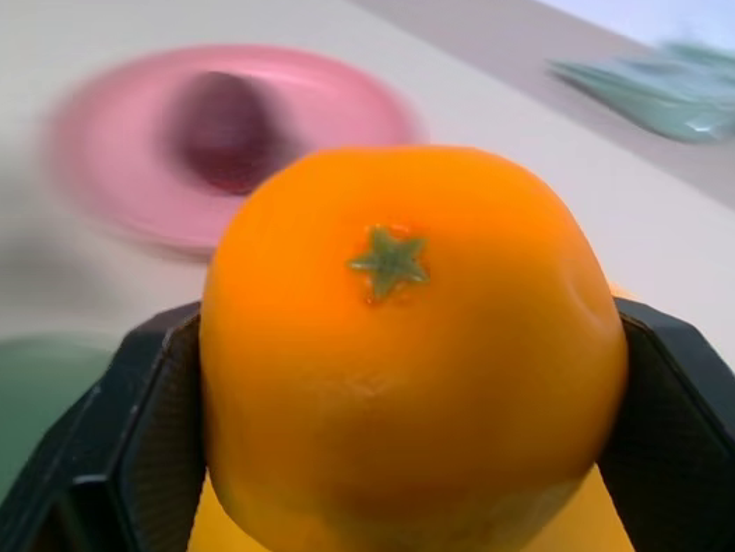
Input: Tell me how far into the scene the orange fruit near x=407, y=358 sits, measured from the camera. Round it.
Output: Approximately 6 centimeters.
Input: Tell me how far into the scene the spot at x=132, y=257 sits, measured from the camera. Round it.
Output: Approximately 24 centimeters.
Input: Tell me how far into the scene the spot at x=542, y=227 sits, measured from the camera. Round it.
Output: Approximately 8 centimeters.
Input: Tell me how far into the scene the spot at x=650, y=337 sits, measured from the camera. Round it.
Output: Approximately 8 centimeters.
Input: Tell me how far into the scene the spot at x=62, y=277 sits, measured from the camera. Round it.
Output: Approximately 23 centimeters.
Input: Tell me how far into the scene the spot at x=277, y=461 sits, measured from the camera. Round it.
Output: Approximately 7 centimeters.
